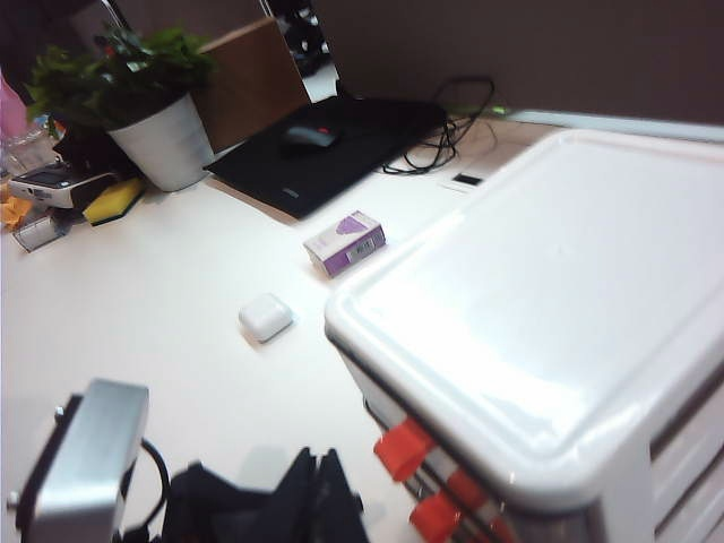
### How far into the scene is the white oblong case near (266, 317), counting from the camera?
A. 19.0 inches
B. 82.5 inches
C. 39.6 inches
A

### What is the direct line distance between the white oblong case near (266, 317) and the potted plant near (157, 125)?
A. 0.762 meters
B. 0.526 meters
B

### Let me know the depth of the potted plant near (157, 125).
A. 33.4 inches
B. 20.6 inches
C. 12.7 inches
A

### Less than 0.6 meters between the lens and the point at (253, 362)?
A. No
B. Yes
B

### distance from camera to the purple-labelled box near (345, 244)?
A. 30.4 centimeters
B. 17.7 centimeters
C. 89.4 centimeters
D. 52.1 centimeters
D

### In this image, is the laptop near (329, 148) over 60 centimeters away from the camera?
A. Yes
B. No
A

